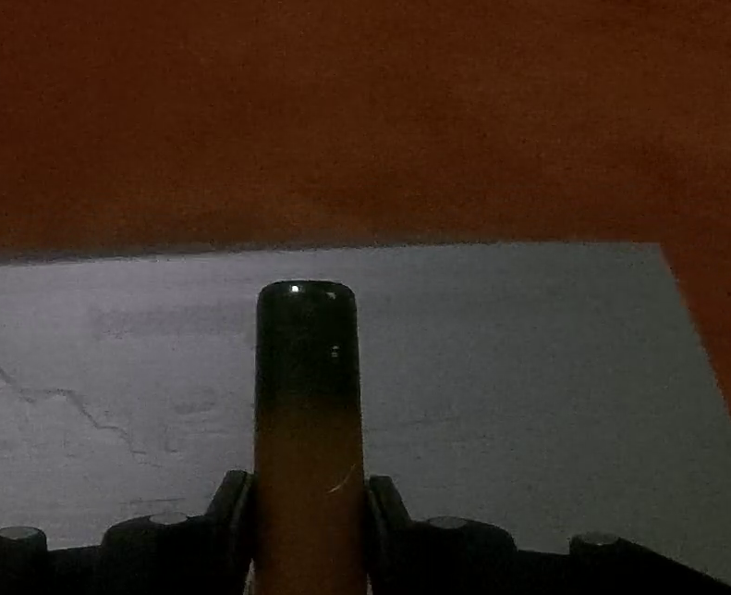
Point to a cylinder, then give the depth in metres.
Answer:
[308,408], 0.144 metres

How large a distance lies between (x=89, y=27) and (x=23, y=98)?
0.063 metres

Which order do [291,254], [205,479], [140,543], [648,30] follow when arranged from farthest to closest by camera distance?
[648,30] → [291,254] → [205,479] → [140,543]

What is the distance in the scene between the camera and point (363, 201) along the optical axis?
31.2 cm

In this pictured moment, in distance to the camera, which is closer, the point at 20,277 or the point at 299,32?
the point at 20,277

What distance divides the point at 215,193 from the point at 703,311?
9.80 inches

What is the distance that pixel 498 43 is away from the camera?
1.320 ft

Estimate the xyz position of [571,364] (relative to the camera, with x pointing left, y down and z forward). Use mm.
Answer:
(-78, 24, 253)

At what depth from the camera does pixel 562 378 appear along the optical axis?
24.9cm

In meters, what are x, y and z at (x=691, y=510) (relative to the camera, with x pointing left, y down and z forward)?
(-0.127, 0.079, 0.235)

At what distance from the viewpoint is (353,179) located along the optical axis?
318mm

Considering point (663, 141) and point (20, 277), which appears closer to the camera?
point (20, 277)

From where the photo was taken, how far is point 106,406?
203 mm

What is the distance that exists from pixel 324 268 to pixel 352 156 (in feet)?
0.324

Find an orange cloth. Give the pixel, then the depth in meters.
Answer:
[226, 56], 0.345 meters

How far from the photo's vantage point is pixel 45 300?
21.5cm

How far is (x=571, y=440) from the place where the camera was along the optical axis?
23.7cm

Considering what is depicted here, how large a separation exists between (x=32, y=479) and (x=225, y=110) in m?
0.204

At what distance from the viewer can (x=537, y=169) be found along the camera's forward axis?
35.1 cm
